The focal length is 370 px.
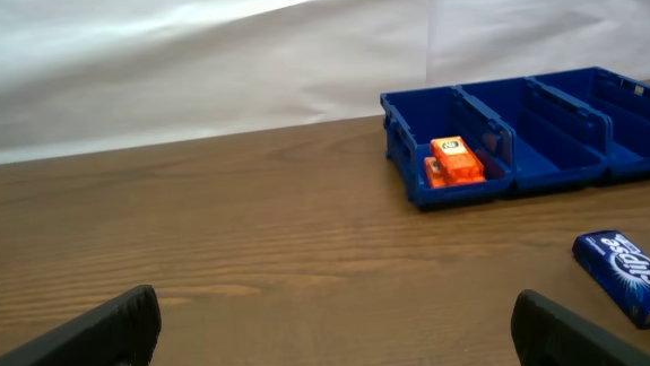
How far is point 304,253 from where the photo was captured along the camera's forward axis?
0.358 meters

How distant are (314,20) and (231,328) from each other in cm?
43.0

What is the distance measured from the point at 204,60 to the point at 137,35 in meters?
0.098

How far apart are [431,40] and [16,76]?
632 mm

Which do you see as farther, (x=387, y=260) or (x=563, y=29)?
(x=563, y=29)

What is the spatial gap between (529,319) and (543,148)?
1.416ft

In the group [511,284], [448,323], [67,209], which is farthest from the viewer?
[67,209]

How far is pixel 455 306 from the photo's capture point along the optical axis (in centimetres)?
28.9

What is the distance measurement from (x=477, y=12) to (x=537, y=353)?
575mm

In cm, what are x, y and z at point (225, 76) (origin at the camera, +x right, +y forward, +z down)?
(-15.4, 56.7, -16.6)

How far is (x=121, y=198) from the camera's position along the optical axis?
48.5 centimetres

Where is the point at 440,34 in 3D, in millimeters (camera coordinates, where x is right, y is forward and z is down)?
(176, 551, -227)

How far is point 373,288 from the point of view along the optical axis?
31.3 centimetres

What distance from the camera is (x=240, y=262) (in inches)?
14.07

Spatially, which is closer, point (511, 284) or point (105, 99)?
point (511, 284)

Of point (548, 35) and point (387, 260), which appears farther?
point (548, 35)

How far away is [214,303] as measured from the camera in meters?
0.318

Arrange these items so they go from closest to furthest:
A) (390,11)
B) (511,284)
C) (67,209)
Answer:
(511,284) → (67,209) → (390,11)

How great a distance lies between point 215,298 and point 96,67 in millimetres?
437

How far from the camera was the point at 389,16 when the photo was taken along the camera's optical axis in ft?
1.750

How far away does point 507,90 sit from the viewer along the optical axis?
475 millimetres

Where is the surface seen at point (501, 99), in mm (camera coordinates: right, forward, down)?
(235, 481, -110)

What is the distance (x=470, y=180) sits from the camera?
38.0 centimetres
